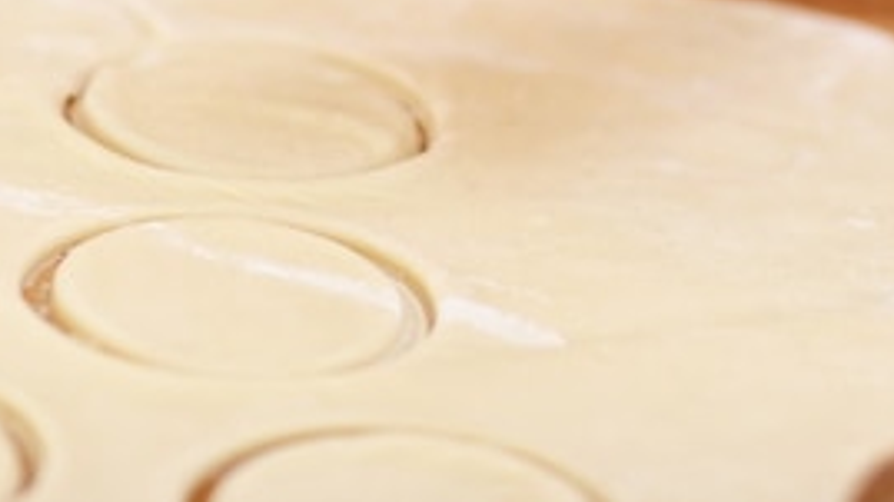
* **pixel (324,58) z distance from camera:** 105.7 centimeters
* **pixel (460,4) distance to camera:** 110.6 centimeters
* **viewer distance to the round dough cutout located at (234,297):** 90.8 centimeters
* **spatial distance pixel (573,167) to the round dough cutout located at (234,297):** 12.3 centimeters
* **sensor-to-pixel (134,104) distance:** 101.0 centimeters
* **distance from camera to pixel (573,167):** 100.2 centimeters
